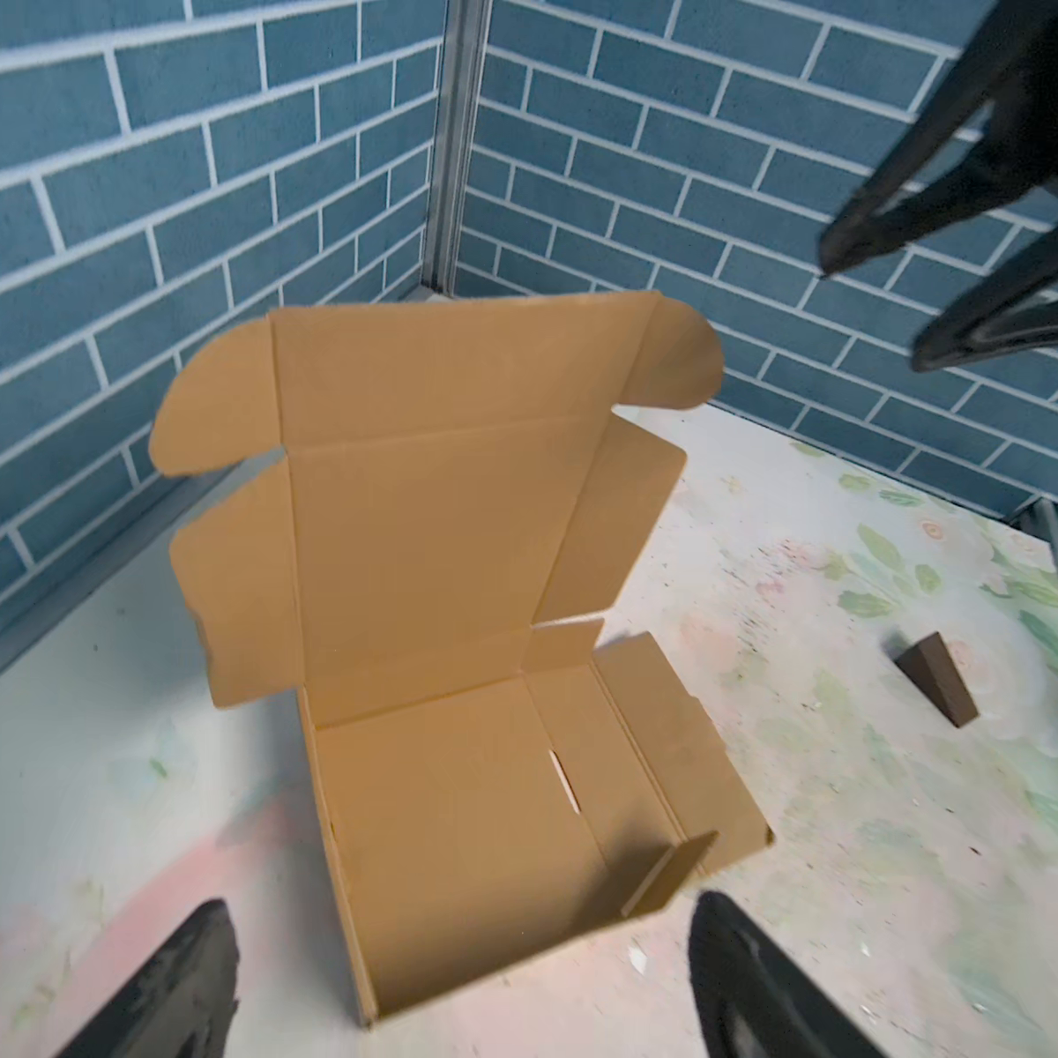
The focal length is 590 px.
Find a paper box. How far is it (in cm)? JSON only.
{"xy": [525, 780], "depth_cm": 36.5}
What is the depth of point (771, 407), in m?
0.700
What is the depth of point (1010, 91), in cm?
17.2
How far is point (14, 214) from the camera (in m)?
0.297
